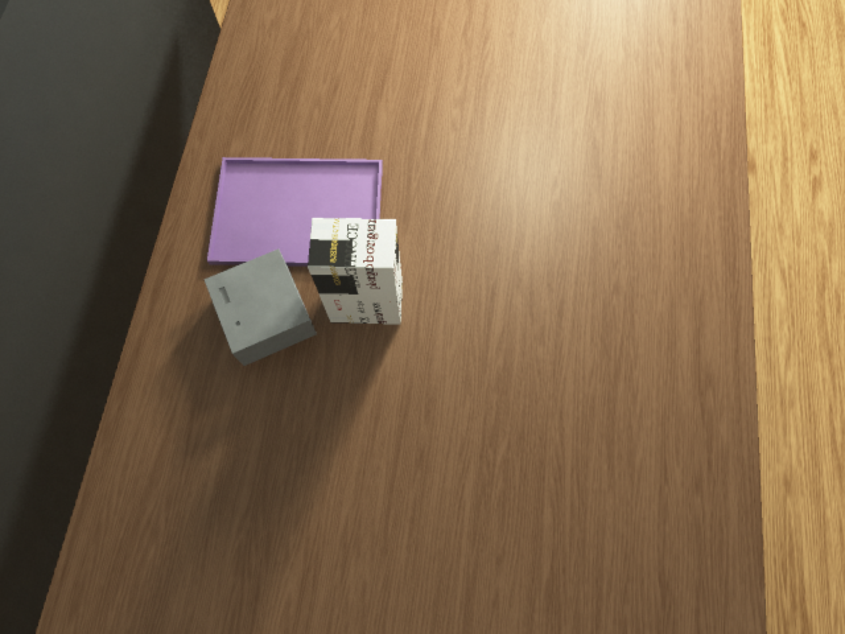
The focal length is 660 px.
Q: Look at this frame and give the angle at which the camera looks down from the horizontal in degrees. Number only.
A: 70
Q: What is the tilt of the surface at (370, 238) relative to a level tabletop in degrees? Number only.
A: 0
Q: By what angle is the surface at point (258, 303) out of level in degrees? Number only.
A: 0
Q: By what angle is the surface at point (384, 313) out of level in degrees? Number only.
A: 90
